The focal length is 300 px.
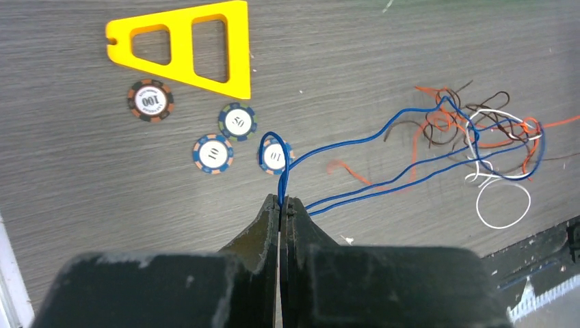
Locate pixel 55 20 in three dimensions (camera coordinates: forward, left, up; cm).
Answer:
(25.2, 20.1, 12.4)

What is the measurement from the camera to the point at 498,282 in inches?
18.20

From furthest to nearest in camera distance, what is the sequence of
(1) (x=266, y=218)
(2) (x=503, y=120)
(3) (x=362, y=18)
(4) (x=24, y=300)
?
(2) (x=503, y=120) > (3) (x=362, y=18) > (4) (x=24, y=300) > (1) (x=266, y=218)

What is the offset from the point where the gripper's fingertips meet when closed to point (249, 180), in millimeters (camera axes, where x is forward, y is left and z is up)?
(169, 41, 2)

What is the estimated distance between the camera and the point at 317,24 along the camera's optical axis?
33.2cm

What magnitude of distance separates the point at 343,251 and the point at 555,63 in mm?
631

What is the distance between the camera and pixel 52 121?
0.26 metres

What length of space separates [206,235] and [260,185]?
0.08m

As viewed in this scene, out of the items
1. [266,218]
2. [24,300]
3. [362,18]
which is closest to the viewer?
[266,218]

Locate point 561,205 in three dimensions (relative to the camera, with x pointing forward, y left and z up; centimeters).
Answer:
(50.4, -46.7, -7.0)

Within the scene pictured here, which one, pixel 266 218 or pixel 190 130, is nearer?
pixel 266 218

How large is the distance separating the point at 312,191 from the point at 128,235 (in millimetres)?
195

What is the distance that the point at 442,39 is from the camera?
39.2 centimetres

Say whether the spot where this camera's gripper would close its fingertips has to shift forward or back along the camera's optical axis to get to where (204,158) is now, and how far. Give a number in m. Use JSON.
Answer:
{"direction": "forward", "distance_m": 0.151}

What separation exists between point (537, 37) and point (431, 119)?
0.24m

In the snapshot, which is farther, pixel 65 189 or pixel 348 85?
pixel 348 85

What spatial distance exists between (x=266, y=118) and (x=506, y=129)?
1.235 ft

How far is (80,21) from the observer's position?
25.7 centimetres

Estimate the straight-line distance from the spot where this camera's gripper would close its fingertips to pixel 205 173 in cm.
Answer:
17.5

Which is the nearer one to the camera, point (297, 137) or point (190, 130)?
point (190, 130)

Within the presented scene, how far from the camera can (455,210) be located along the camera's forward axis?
1.385 ft

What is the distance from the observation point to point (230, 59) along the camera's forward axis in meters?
0.29

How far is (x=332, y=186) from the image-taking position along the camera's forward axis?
1.157 ft

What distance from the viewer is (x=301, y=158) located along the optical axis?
1.102 feet

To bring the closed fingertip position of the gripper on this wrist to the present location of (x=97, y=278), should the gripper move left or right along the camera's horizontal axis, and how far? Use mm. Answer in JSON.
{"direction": "left", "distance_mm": 18}

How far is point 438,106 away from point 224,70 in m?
0.29

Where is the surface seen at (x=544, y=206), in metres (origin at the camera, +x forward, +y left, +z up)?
(0.489, -0.426, -0.070)
